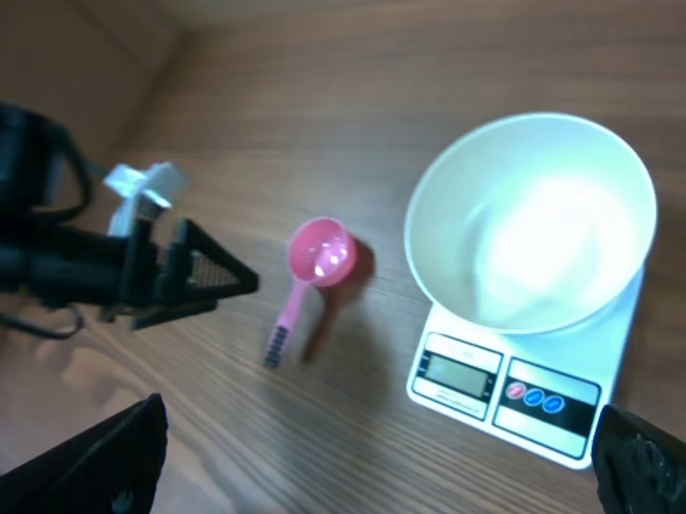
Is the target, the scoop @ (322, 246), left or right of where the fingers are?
left

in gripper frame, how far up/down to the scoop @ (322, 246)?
down 13.3cm

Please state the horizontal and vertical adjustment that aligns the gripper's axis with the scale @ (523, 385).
right 10.8cm, down 16.7cm

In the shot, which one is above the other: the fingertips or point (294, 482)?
the fingertips

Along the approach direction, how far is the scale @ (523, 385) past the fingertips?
21.0cm

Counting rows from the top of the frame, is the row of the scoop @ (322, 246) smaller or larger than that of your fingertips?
smaller

